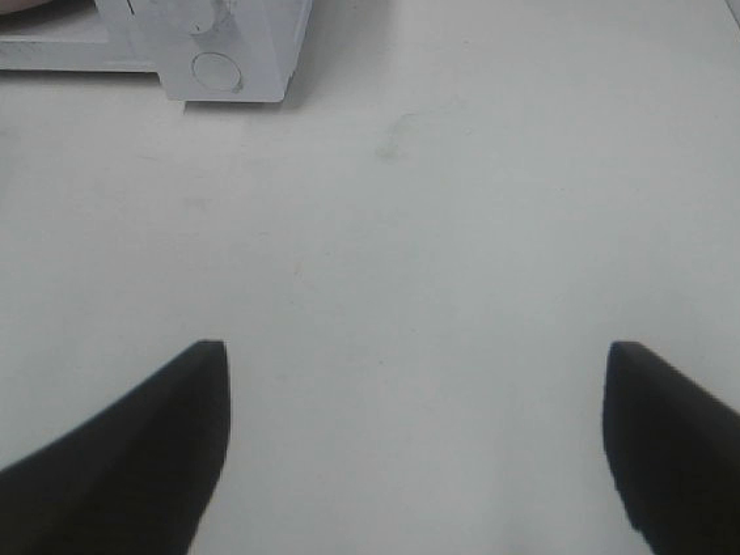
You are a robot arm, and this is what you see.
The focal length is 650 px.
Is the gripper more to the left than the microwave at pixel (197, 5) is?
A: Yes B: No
B: No

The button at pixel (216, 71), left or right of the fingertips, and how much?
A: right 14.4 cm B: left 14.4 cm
B: left 14.4 cm

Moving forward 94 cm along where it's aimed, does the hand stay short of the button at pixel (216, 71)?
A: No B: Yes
A: No

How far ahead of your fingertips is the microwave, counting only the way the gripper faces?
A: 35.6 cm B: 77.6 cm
A: 35.6 cm

